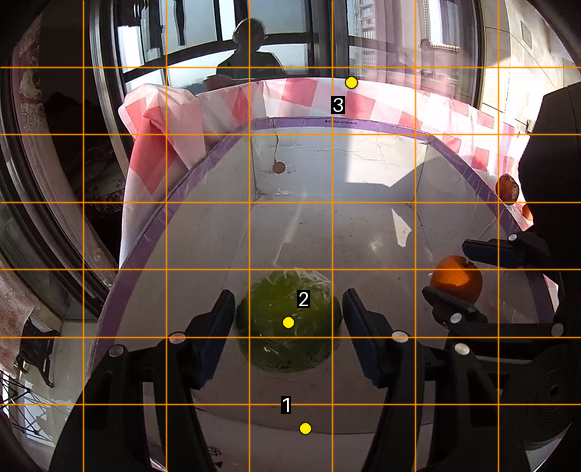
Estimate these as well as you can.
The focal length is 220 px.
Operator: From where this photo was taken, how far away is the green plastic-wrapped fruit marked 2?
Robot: 91 mm
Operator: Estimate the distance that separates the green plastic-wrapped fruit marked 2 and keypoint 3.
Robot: 413 mm
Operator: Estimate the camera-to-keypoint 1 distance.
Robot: 125 mm
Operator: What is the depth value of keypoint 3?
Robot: 325 mm
